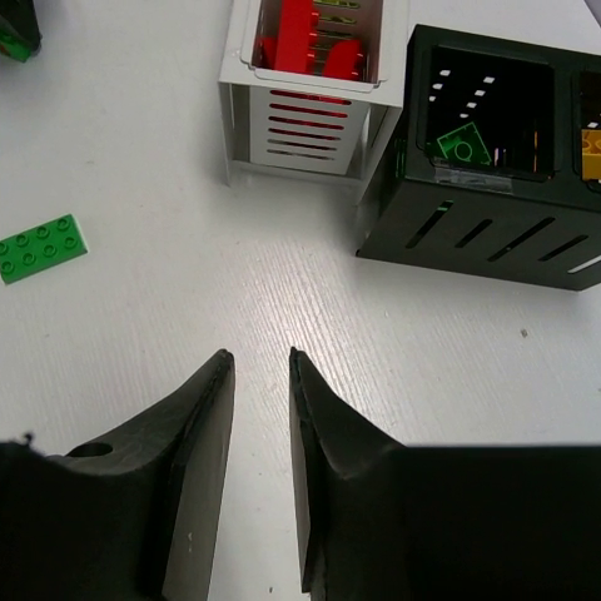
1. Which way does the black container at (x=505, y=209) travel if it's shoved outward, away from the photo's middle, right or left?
right
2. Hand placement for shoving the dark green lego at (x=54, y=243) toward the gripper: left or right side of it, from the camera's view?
left
